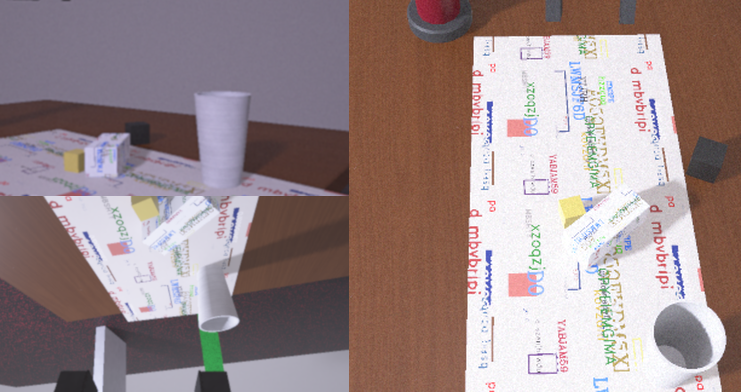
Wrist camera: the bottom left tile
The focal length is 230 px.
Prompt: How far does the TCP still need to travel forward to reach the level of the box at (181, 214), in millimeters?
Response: The fingertips would draw level with the box at (181, 214) after a forward move of 217 millimeters.

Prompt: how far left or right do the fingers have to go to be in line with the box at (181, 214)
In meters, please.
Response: I need to move sideways to line up with the box at (181, 214), and the move is 0.029 meters to the right.

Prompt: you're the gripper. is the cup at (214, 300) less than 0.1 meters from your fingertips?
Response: No.

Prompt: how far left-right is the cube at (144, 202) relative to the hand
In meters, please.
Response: Seen from the wrist camera, the cube at (144, 202) is offset from the fingertips by 0.013 meters to the left.

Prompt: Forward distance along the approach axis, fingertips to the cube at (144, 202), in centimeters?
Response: The axial distance from the jaws to the cube at (144, 202) is 22.4 centimeters.

